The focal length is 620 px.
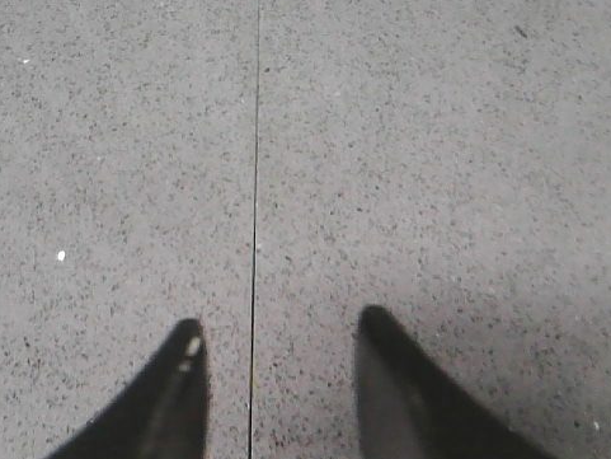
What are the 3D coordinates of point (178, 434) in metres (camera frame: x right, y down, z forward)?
(-0.015, 0.025, 0.077)

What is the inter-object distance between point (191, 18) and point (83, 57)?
3.03 inches

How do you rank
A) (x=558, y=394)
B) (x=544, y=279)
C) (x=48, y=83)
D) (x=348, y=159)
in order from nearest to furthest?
(x=558, y=394) < (x=544, y=279) < (x=348, y=159) < (x=48, y=83)

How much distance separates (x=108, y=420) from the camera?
0.262ft

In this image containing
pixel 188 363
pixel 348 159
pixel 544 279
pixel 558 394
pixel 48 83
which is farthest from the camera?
pixel 48 83

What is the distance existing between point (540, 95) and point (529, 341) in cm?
15.2

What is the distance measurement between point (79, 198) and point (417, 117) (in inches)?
8.21

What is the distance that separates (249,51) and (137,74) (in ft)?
0.245

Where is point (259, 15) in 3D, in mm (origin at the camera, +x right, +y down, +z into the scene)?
(-31, -145, 416)

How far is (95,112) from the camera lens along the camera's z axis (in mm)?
389

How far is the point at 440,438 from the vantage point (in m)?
0.075

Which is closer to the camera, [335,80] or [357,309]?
[357,309]

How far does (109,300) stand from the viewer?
340 mm

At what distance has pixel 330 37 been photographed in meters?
0.408

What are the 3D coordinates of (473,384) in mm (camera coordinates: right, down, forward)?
(82, 76, 320)

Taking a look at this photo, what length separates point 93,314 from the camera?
1.106 feet

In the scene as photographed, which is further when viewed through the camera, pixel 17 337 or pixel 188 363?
pixel 17 337

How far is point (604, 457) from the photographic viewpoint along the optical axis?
0.306 metres

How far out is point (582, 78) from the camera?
1.277 feet

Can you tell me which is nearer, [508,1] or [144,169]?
[144,169]

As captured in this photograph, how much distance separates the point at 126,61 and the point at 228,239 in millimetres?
148

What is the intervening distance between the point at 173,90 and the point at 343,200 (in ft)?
0.436

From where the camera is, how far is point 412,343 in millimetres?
99
